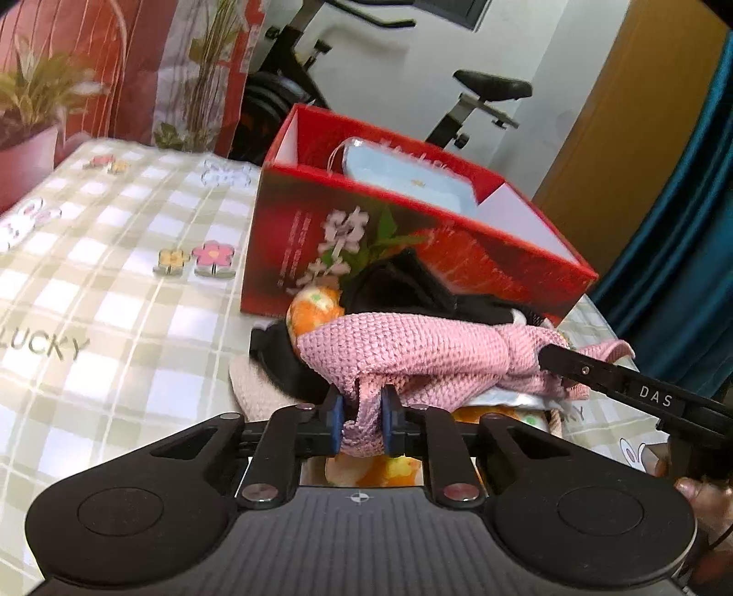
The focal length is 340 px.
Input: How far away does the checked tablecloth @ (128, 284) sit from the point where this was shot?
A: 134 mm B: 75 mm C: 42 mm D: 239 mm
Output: D
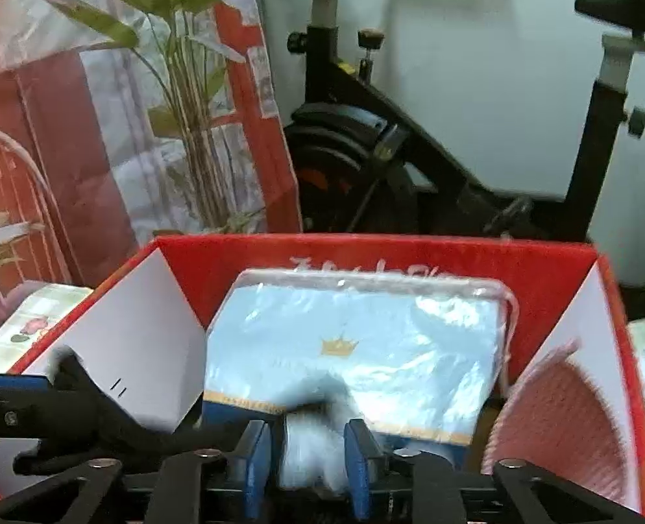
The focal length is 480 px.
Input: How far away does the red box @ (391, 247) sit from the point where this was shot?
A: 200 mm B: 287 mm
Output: B
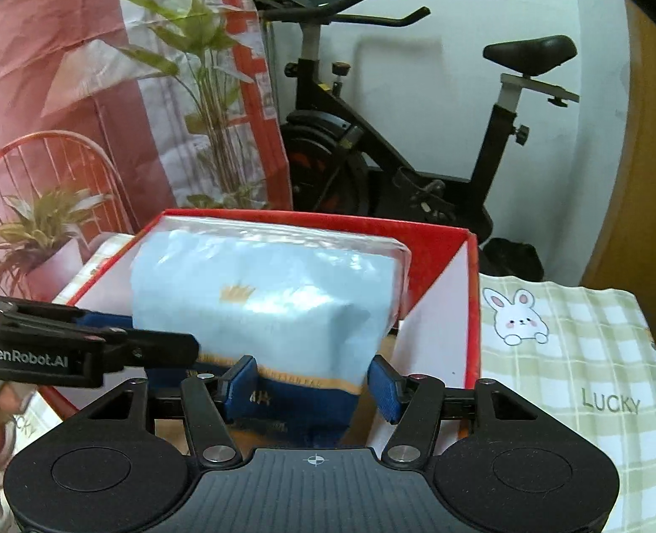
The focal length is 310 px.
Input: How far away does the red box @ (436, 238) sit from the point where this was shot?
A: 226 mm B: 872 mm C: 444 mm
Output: A
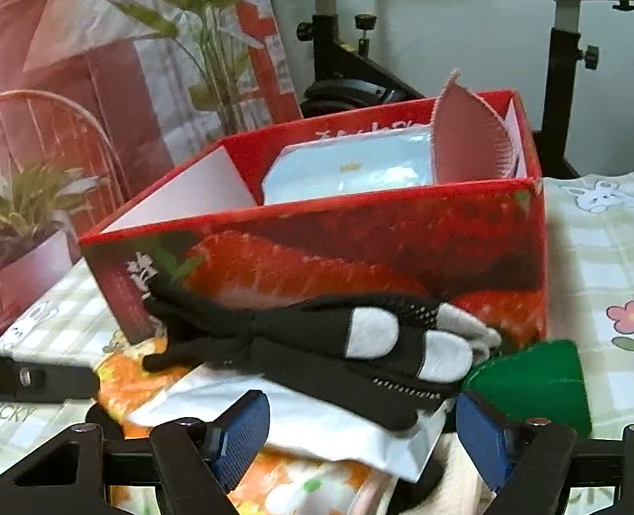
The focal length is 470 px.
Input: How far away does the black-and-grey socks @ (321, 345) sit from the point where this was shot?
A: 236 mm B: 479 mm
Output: A
